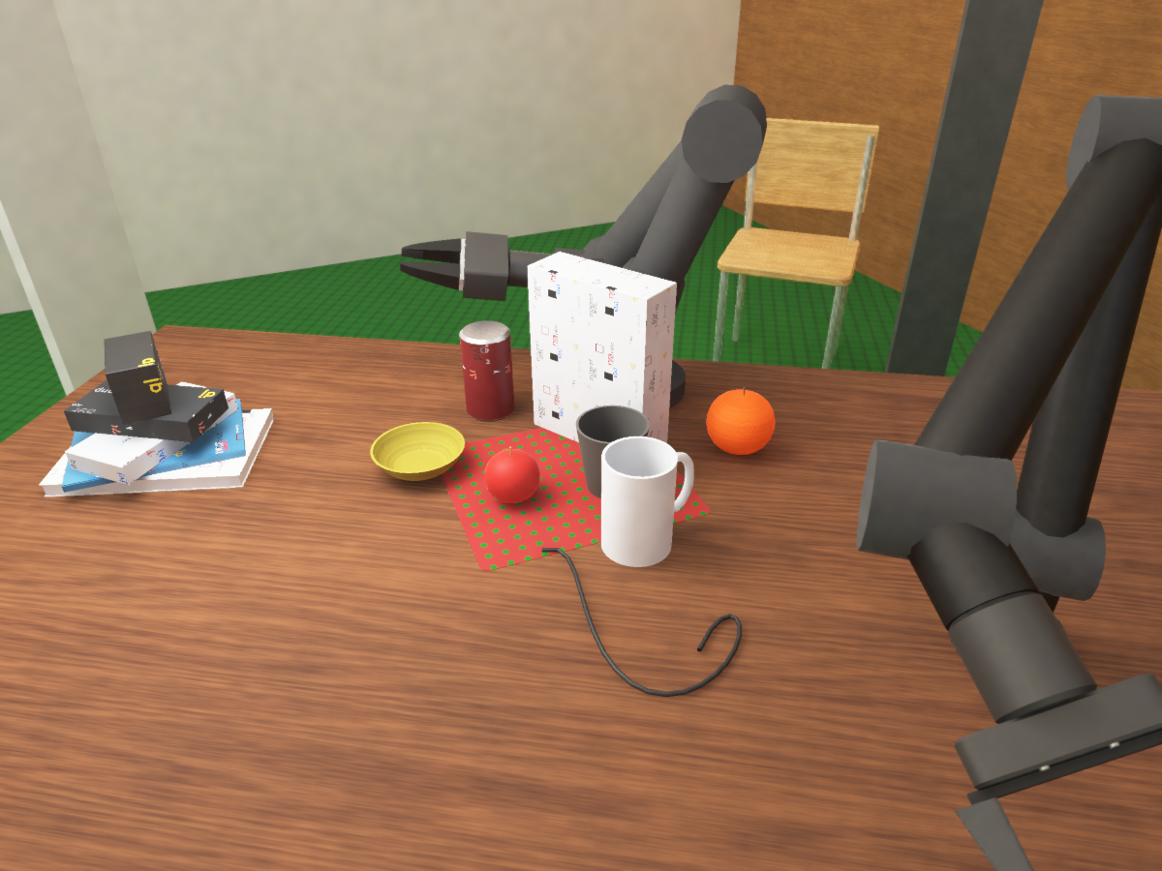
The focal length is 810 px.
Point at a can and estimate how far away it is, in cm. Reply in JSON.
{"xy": [487, 370], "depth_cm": 105.1}
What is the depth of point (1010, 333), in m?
0.52
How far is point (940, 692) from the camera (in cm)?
71.0
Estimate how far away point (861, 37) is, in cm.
355.8
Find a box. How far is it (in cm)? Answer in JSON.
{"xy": [136, 377], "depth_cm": 92.0}
